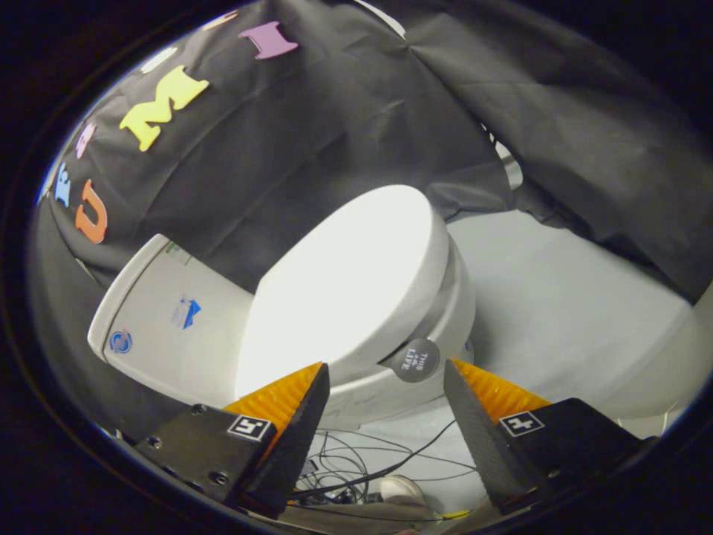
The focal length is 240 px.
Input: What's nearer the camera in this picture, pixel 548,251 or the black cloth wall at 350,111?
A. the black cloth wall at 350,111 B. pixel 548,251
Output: B.
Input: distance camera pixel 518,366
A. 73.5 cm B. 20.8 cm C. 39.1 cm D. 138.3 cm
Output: C.
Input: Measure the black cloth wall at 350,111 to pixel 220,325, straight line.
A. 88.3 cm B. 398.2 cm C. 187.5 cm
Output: A.
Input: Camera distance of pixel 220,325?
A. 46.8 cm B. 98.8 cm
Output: A.
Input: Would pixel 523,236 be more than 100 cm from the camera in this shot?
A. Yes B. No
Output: B.
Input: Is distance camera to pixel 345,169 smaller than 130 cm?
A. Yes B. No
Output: A.
